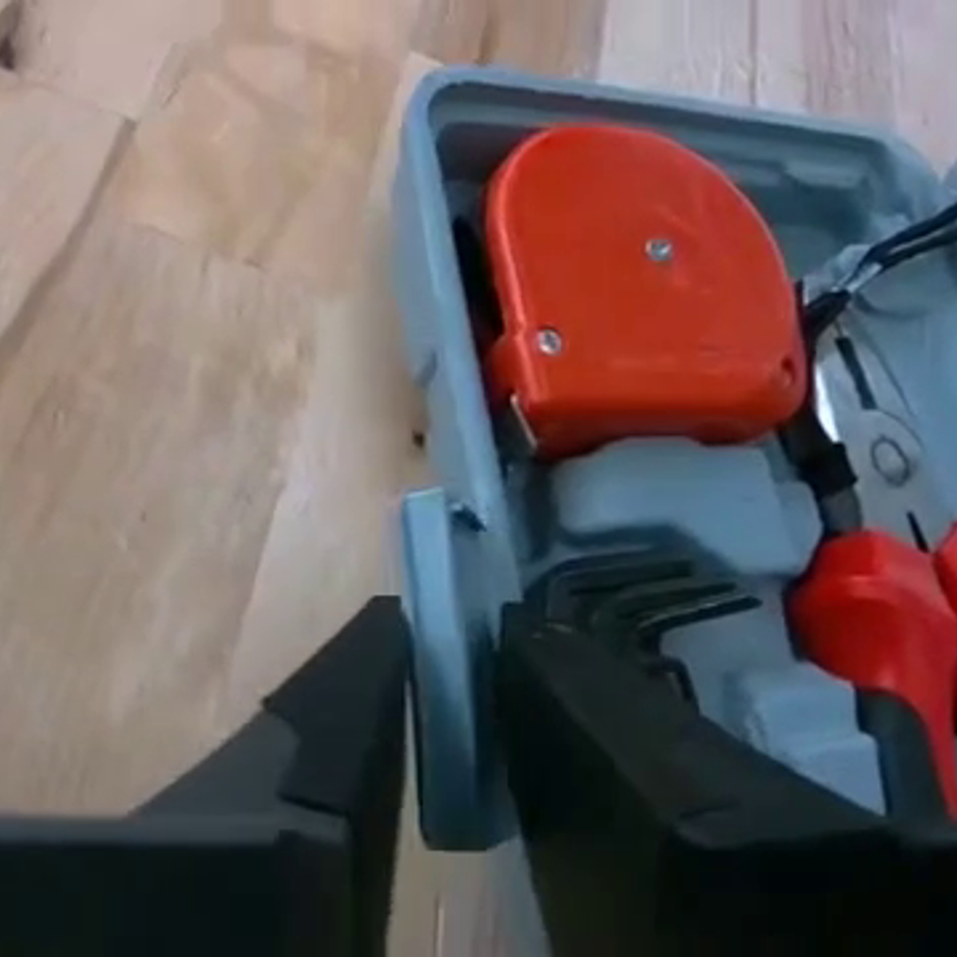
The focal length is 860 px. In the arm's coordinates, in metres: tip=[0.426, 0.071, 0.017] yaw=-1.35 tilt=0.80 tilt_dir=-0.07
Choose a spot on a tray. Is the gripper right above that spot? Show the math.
Tray: pixel (679, 498)
Spot straight below the gripper: (445, 634)
Gap right in the image ≈ 0.042 m
Gap up in the image ≈ 0.026 m
Image right, in the arm's axes = (cos(yaw), sin(yaw)) = (cos(-1.35), sin(-1.35)) = (0.219, -0.976)
Image up, in the arm's axes = (-sin(yaw), cos(yaw)) = (0.976, 0.219)
Move = gap right × image right + gap up × image up = 0.042 × (0.219, -0.976) + 0.026 × (0.976, 0.219) = (0.035, -0.035) m
Goal = tip + move = (0.426, 0.071) + (0.035, -0.035) = (0.461, 0.036) m
Length of the move = √(0.035² + (-0.035)²) = 0.049 m
Lined up (within 0.02 m)? 0.049 ≥ 0.02, so no
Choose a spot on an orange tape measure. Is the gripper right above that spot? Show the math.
Orange tape measure: pixel (639, 280)
Spot straight below the gripper: (445, 634)
Gap right in the image ≈ 0.035 m
Gap up in the image ≈ 0.059 m
Image right, in the arm's axes = (cos(yaw), sin(yaw)) = (cos(-1.35), sin(-1.35)) = (0.219, -0.976)
Image up, in the arm's axes = (-sin(yaw), cos(yaw)) = (0.976, 0.219)
Move = gap right × image right + gap up × image up = 0.035 × (0.219, -0.976) + 0.059 × (0.976, 0.219) = (0.065, -0.021) m
Goal = tip + move = (0.426, 0.071) + (0.065, -0.021) = (0.491, 0.050) m
Length of the move = √(0.065² + (-0.021)²) = 0.068 m
Lined up (within 0.02 m)? 0.068 ≥ 0.02, so no
